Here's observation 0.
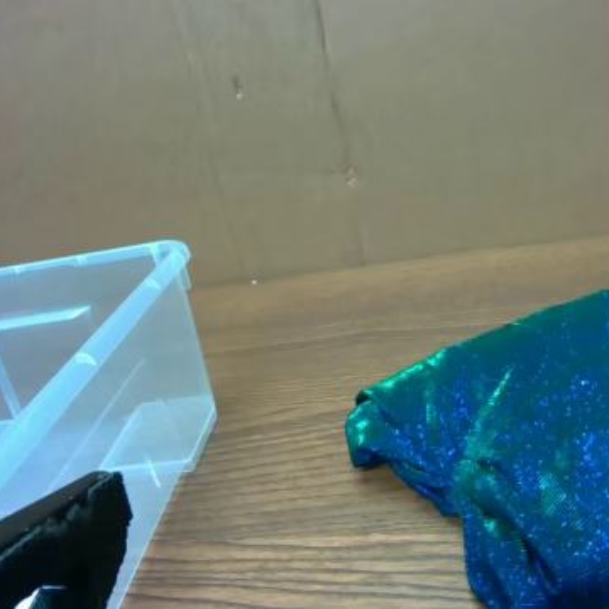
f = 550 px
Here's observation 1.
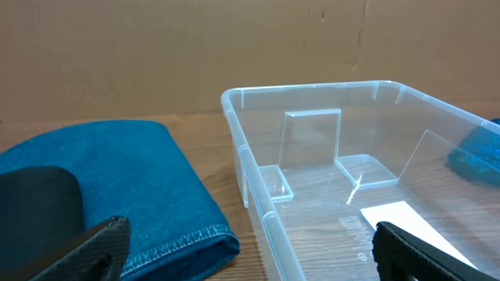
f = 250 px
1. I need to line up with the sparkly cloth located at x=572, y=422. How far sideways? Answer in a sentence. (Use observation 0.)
Measured sideways from the fingers, the position of the sparkly cloth located at x=572, y=422 is 10.0 centimeters right.
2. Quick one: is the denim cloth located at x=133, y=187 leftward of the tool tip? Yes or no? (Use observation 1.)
yes
